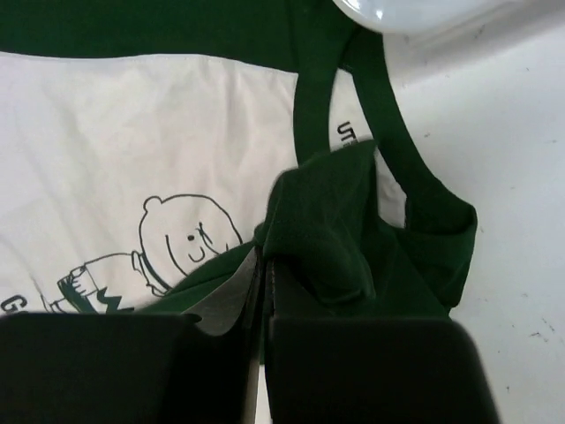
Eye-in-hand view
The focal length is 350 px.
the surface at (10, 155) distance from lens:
28.7 centimeters.
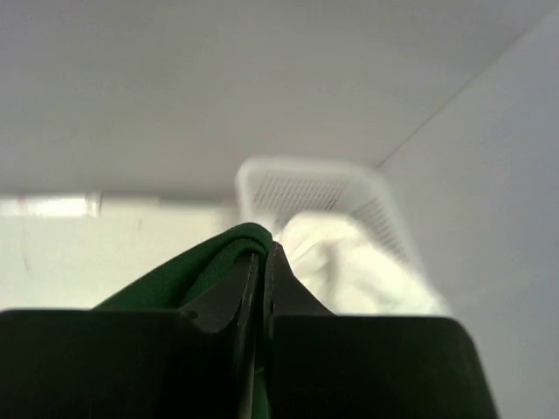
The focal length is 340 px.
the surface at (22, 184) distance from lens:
40.9 centimeters.
